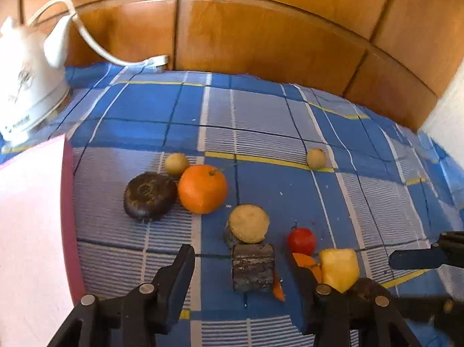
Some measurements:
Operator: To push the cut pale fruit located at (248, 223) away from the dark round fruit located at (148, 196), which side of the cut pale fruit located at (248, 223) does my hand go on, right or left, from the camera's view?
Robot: left
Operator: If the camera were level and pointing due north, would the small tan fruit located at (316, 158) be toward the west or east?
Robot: east
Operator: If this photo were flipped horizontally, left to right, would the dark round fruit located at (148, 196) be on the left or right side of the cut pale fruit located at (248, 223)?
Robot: right
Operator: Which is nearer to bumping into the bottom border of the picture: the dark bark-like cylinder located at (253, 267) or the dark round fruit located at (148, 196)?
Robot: the dark bark-like cylinder
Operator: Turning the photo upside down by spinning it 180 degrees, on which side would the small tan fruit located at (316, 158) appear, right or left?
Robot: left
